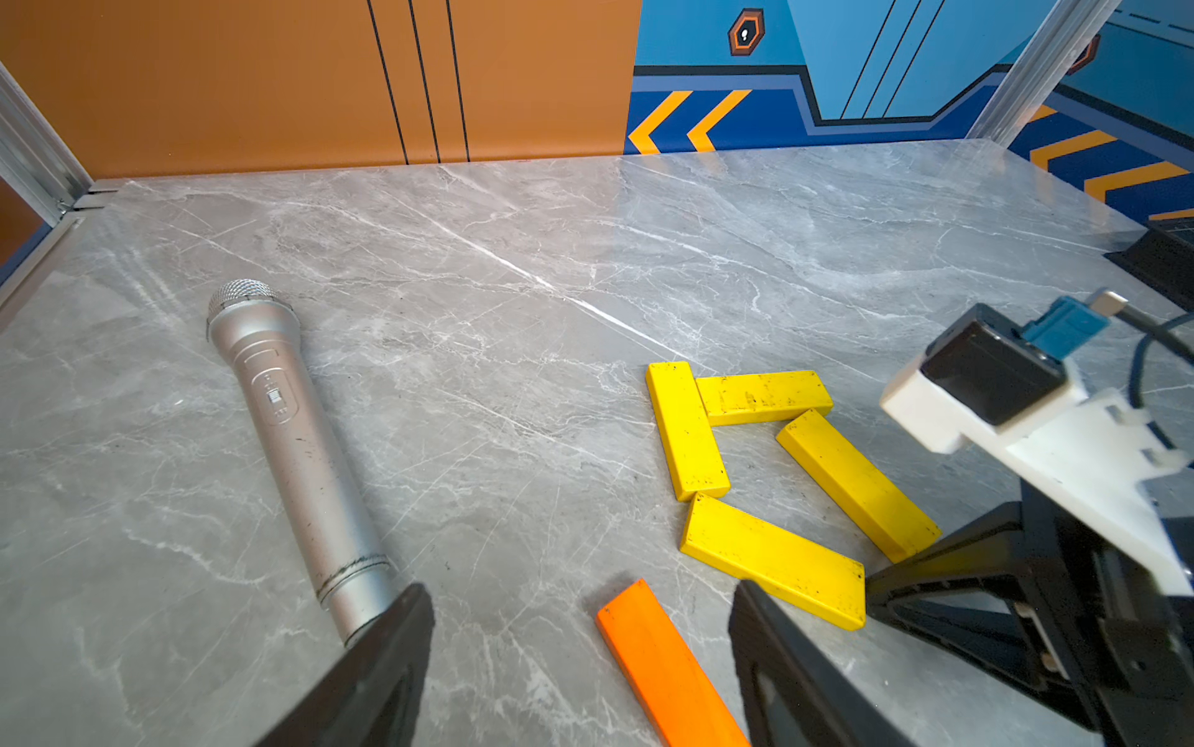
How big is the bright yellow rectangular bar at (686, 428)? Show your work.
True size ~ 8.7 cm
Edge pixels: (670, 363), (703, 491)
Size in the image = sqrt((703 - 670)**2 + (491 - 363)**2) = 132 px
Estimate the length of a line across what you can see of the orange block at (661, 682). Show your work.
True size ~ 3.0 cm
Edge pixels: (638, 698), (696, 661)
Size in the image = sqrt((696 - 638)**2 + (698 - 661)**2) = 69 px
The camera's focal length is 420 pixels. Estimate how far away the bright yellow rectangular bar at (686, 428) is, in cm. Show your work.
Distance = focal length * true size / size in the image = 420 * 8.7 / 132 = 27.7 cm
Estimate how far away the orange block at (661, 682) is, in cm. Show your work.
Distance = focal length * true size / size in the image = 420 * 3.0 / 69 = 18.3 cm
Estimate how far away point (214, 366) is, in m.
0.29
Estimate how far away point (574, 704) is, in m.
0.19
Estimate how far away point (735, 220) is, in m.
0.45
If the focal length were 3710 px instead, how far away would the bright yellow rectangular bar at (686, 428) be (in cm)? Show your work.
Distance = focal length * true size / size in the image = 3710 * 8.7 / 132 = 244.5 cm
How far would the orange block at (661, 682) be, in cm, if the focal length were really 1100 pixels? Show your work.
Distance = focal length * true size / size in the image = 1100 * 3.0 / 69 = 47.8 cm
